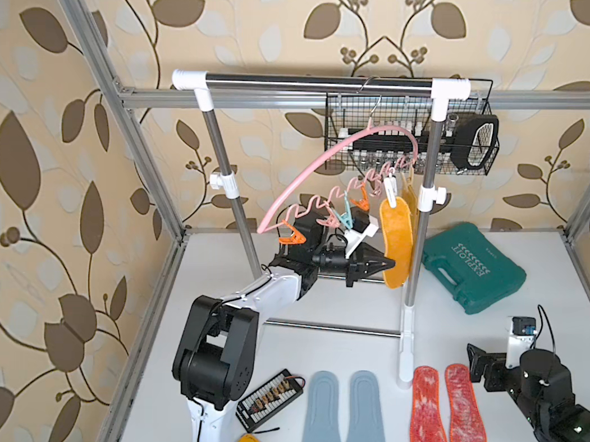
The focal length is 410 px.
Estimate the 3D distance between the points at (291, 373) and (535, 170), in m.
0.818
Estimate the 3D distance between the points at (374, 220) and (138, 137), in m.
0.645
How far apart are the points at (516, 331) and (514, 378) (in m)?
0.080
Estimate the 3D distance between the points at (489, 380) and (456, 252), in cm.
45.2
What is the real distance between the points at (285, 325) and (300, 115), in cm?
50.0
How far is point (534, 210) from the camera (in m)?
1.199
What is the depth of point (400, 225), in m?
0.808
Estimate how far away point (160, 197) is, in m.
1.148
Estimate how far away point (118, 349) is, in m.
0.981
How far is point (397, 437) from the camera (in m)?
0.851
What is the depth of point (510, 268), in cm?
108.6
